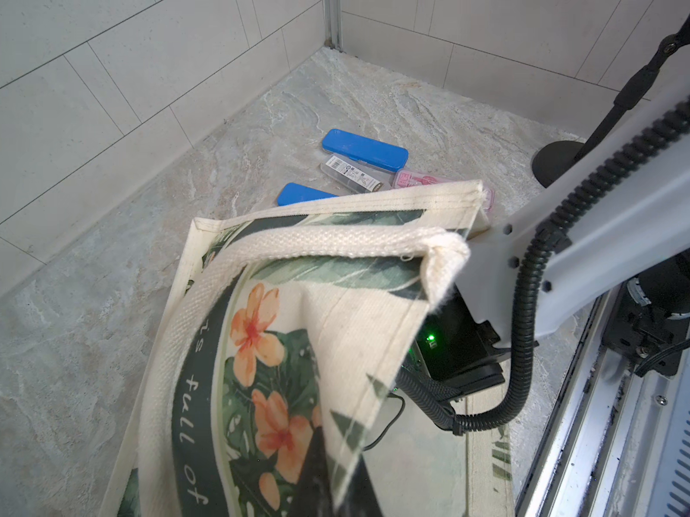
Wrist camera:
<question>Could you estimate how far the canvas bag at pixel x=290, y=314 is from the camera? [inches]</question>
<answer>That's 4.8 inches.</answer>
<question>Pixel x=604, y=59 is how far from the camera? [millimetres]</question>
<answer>Roughly 522 millimetres from the viewpoint.</answer>
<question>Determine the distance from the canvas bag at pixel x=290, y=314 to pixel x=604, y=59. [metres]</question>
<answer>They're about 0.699 metres apart.</answer>
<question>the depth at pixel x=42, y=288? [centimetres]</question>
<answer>I'd say 43.2 centimetres.</answer>
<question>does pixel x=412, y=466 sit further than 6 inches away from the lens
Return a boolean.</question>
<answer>true</answer>
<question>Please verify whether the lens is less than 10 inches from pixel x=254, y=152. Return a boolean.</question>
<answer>false</answer>
